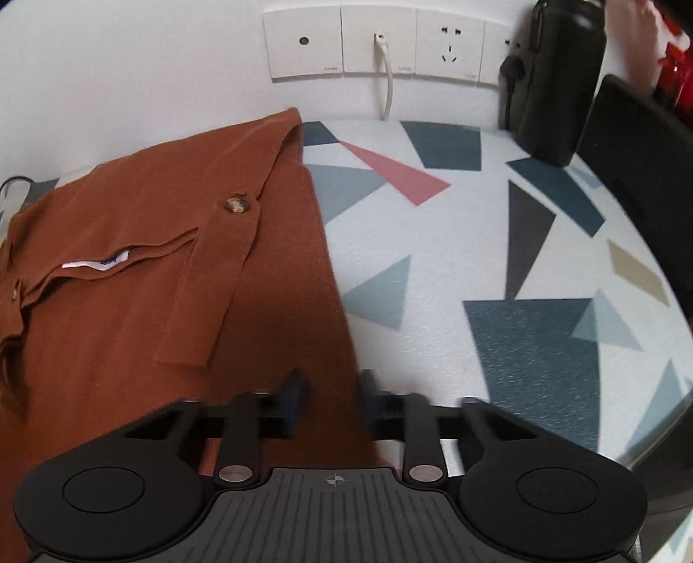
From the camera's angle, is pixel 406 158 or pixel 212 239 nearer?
pixel 212 239

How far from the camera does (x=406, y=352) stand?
0.591ft

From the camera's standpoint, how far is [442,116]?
0.351m

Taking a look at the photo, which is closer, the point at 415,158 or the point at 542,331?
the point at 542,331

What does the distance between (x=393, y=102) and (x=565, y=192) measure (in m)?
0.229

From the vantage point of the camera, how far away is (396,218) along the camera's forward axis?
0.798 ft

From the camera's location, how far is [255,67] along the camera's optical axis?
297 mm

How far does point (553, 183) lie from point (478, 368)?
253 mm

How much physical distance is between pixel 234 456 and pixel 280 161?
275 millimetres

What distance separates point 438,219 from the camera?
0.794ft

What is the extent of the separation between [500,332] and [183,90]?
0.427 metres

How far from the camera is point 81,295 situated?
8.13 inches

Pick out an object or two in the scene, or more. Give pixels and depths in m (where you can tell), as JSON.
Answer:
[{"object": "white label", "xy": [95, 263], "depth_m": 0.215}, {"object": "black bag", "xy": [559, 78], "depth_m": 0.219}, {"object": "button", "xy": [236, 205]}, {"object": "tabletop", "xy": [477, 260], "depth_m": 0.217}]

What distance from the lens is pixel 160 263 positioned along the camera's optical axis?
21.7 cm

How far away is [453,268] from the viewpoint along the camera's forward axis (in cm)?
21.3

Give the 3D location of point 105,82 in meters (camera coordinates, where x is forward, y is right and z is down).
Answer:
(0.268, -0.305, -0.294)

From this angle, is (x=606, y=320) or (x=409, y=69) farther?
(x=409, y=69)

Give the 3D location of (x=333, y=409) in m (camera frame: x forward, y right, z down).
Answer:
(0.138, -0.001, 0.046)
